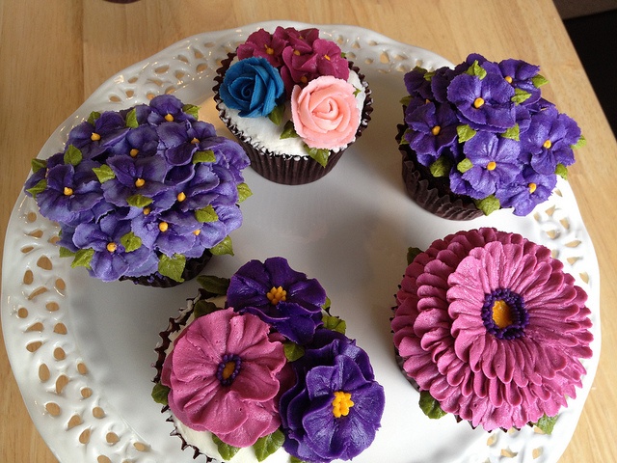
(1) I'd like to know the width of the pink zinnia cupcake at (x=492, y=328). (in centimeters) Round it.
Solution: Around 7 cm
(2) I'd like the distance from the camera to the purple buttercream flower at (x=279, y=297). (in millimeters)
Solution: Around 311 mm
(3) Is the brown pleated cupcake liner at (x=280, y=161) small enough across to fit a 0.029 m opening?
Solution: No
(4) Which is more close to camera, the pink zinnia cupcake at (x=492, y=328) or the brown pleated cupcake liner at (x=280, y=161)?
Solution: The pink zinnia cupcake
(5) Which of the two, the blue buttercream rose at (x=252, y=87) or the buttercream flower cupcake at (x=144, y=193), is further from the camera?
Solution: The blue buttercream rose
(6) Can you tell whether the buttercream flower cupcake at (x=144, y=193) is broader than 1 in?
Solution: Yes
